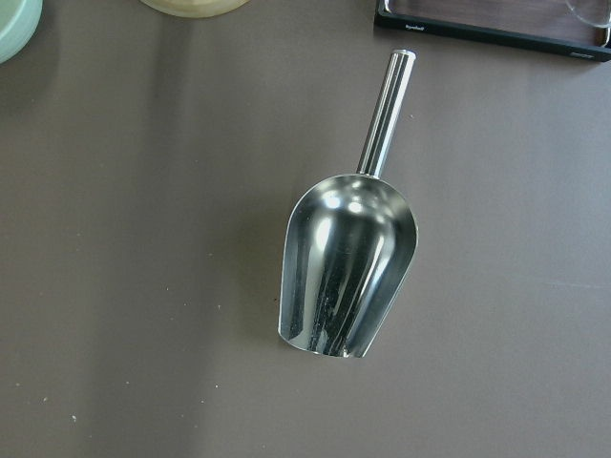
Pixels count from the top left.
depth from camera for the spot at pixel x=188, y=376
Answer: That's 0.354 m.
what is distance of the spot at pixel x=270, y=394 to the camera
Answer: That's 0.357 m.
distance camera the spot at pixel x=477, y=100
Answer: 0.377 m.
